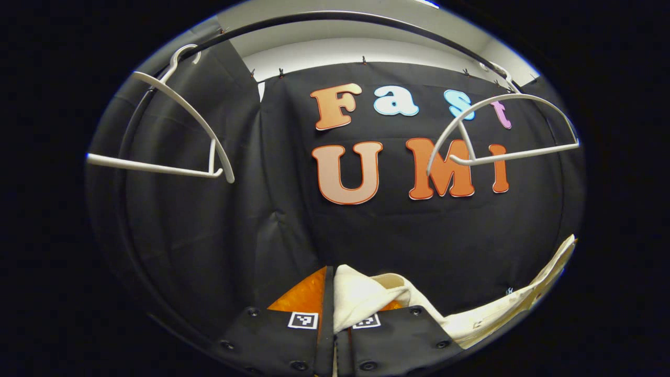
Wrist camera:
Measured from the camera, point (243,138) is 645 mm away.
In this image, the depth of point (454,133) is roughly 608 mm.
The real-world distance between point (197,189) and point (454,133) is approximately 1059 mm.
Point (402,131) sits 679 mm from the camera.
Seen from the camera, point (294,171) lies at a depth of 823 mm.
